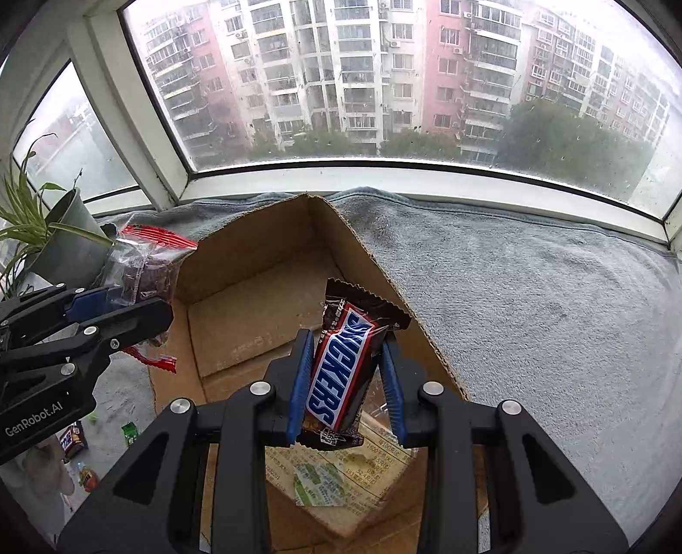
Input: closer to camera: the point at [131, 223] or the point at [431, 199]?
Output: The point at [431, 199]
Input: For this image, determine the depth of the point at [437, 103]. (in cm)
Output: 21cm
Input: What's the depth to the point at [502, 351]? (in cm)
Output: 19cm
